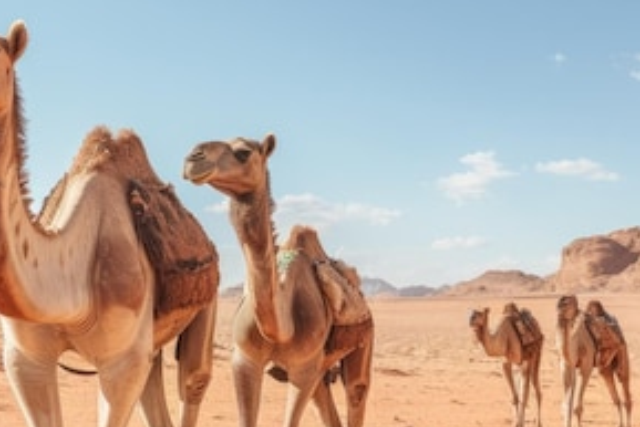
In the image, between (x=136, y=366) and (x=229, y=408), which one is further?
(x=229, y=408)

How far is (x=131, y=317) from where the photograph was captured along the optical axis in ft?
14.6

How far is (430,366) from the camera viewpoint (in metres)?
32.3

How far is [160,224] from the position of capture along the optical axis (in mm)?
5233

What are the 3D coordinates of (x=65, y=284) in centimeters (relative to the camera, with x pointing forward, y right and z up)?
(399, -135, -38)

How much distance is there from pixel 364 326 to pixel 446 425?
34.6 ft

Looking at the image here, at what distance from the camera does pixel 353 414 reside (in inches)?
313

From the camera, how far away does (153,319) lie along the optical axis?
5.04 meters

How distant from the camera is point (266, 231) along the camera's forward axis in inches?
230

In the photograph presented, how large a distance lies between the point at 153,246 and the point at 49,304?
134cm

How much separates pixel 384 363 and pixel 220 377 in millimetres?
10328

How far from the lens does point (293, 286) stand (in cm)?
672

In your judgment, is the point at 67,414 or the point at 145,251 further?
the point at 67,414

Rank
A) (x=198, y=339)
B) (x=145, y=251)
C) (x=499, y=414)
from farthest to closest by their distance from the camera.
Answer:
1. (x=499, y=414)
2. (x=198, y=339)
3. (x=145, y=251)

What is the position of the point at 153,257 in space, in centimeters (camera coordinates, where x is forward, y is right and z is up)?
(508, -111, -30)

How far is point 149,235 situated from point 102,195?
402mm

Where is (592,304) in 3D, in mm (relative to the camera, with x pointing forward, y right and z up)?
(17265, 5854, -2005)

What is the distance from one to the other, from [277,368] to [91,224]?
8.94 ft

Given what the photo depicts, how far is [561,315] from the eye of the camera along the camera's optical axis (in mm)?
16794

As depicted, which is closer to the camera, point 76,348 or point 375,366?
point 76,348

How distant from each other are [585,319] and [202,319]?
40.8ft

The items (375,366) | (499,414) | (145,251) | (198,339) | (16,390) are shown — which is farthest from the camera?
(375,366)

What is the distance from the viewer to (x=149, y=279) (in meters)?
4.93
